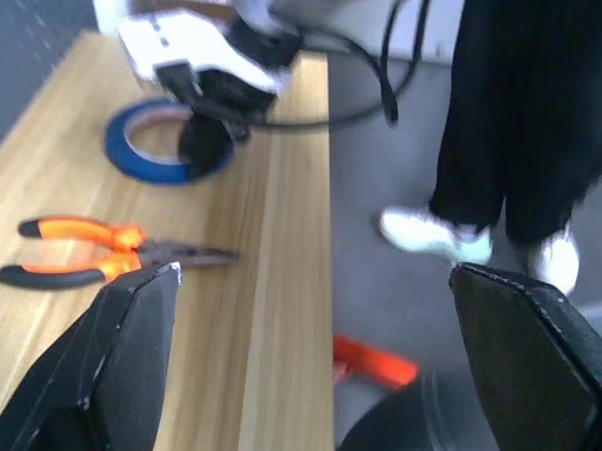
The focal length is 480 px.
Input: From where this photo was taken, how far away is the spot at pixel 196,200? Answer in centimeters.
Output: It's 38.2 cm away.
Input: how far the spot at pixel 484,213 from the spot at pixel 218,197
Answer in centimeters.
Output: I'd say 79.7 cm.
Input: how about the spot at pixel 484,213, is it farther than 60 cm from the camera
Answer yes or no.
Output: yes
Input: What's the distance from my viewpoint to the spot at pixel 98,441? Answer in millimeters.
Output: 61 mm, roughly.
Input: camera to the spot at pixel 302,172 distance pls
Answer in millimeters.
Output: I'd estimate 422 mm.
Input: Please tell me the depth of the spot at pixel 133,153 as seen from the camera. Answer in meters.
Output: It's about 0.398 m away.
